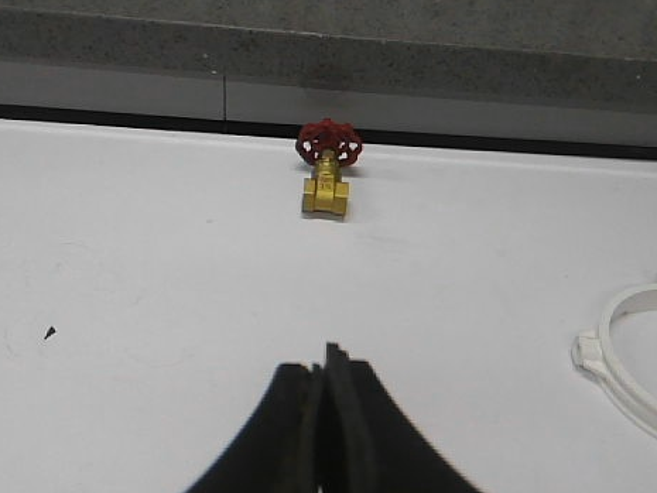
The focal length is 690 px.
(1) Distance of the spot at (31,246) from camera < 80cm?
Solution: yes
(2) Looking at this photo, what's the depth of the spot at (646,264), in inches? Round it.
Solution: 20
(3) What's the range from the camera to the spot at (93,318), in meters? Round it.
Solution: 0.42
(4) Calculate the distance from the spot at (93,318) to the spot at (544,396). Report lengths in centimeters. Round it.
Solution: 27
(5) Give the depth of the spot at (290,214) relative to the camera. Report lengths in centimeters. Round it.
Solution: 52
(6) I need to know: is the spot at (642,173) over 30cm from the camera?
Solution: yes
